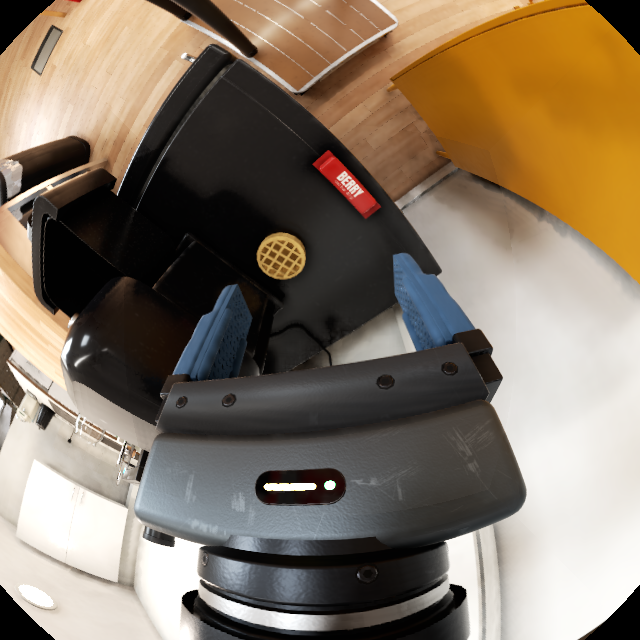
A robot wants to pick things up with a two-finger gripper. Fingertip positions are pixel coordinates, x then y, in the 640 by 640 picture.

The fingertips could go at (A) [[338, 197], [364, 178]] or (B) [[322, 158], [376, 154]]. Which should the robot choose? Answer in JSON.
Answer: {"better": "A", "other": "finger_hits_object"}

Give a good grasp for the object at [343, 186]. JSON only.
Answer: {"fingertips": [[335, 195], [361, 173]]}

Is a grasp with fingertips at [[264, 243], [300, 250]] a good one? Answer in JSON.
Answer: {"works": false, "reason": "too_narrow"}

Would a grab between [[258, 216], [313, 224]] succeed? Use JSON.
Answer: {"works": false, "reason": "misses"}

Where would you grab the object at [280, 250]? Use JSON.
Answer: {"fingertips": [[257, 247], [306, 261]]}

